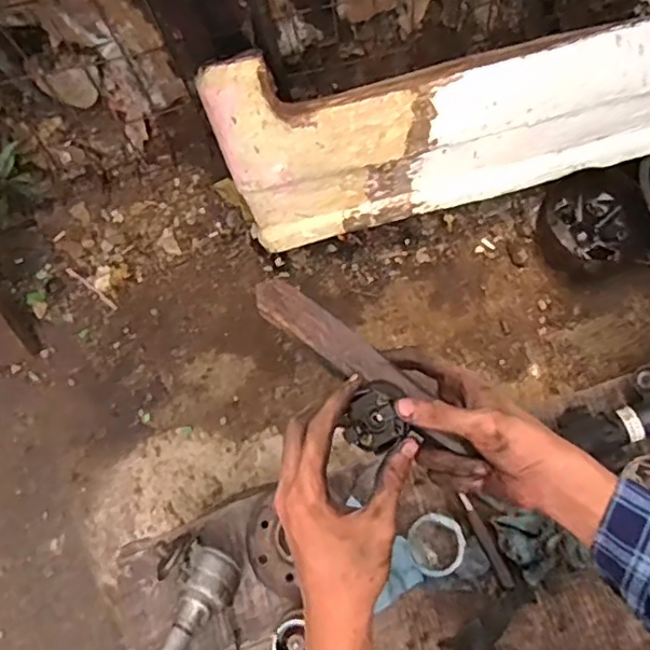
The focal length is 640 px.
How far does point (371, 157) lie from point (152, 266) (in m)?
0.60

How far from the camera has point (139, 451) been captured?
143.5cm

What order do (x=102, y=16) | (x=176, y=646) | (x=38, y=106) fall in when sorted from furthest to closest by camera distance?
(x=38, y=106), (x=102, y=16), (x=176, y=646)

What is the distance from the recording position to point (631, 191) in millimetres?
1429

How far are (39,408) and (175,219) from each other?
1.693ft

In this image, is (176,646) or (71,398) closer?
(176,646)

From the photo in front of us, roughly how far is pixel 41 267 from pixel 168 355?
0.36m

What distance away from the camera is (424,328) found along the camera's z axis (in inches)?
58.76

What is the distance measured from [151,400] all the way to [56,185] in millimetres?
538

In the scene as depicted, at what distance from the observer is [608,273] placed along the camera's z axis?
1478 millimetres

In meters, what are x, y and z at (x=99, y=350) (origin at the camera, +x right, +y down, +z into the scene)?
(-0.505, 0.051, 1.510)

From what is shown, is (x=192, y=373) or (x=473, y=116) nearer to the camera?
(x=473, y=116)

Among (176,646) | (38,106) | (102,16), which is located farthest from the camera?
(38,106)

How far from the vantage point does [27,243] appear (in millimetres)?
1527

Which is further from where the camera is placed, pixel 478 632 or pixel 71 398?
pixel 71 398

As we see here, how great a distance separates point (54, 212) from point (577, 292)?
124.6cm

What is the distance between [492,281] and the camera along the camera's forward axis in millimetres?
1493

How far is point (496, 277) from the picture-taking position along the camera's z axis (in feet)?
4.92

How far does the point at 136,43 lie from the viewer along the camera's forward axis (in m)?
1.28

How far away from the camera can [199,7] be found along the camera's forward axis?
3.937 ft

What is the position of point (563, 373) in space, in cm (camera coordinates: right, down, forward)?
(54.6, 10.5, 144.9)

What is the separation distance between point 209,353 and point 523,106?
2.858 feet

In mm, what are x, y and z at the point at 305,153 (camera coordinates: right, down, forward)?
(-36, -350, 1279)
